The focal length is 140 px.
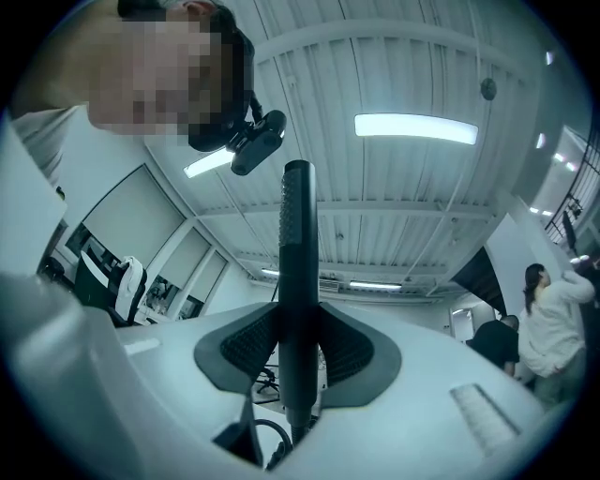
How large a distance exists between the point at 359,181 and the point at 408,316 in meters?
3.956

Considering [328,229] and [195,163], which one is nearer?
[195,163]

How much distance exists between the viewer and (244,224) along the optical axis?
2.964m

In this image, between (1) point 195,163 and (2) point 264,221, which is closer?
(1) point 195,163

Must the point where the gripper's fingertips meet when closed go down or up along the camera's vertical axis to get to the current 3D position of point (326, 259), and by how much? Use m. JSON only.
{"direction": "down", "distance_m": 0.475}

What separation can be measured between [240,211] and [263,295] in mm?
3329

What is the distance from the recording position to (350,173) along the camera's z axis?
63.43 inches

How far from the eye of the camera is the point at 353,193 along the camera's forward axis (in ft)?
5.881

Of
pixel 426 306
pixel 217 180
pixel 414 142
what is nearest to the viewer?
pixel 414 142

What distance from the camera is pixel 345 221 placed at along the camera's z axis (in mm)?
2206

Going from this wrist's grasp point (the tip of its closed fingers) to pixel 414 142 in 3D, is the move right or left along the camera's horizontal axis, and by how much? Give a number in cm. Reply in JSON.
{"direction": "right", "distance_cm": 121.4}

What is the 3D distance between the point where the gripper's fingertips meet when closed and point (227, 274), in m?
4.577

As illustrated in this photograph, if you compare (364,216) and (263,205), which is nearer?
(364,216)

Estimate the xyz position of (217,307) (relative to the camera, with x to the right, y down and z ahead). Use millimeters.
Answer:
(-2417, 2060, 3512)

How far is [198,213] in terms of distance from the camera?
2.864 m

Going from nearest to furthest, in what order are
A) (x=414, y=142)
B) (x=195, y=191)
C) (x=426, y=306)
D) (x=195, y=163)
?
1. (x=414, y=142)
2. (x=195, y=163)
3. (x=195, y=191)
4. (x=426, y=306)

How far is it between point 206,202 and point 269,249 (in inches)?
72.20

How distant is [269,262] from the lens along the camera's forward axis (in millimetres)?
3656

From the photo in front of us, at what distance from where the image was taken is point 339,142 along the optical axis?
1.361m

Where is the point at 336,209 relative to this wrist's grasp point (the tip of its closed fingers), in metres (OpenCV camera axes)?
(0.476, -0.403, 1.729)

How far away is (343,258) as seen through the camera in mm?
2969

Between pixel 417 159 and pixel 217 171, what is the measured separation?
2.791m

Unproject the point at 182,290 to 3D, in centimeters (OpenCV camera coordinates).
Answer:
(-288.1, 132.4, 274.6)

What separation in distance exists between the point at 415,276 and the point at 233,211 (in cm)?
392.7

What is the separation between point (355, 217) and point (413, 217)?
89.0 centimetres

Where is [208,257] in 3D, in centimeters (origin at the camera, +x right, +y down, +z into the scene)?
(-244.8, 57.2, 337.5)

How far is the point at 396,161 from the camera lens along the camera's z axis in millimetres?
1326
